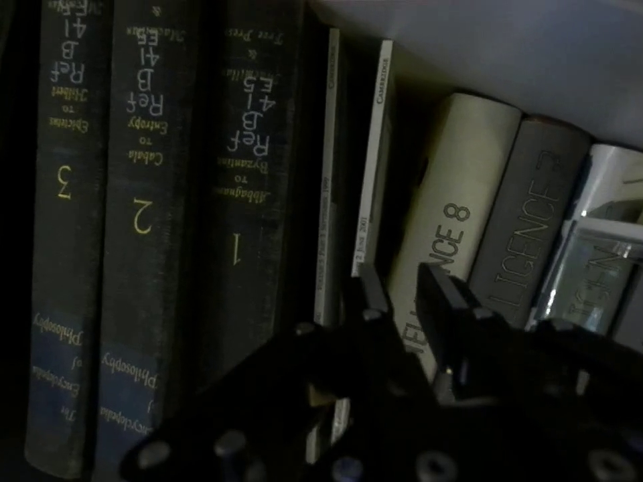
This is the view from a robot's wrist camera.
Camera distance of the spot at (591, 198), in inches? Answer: approximately 10.0 in
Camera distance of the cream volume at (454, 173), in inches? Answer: approximately 10.6 in
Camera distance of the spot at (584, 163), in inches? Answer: approximately 10.2 in
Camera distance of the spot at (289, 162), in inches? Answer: approximately 8.9 in
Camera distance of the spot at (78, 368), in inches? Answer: approximately 9.4 in
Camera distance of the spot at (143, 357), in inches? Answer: approximately 8.9 in
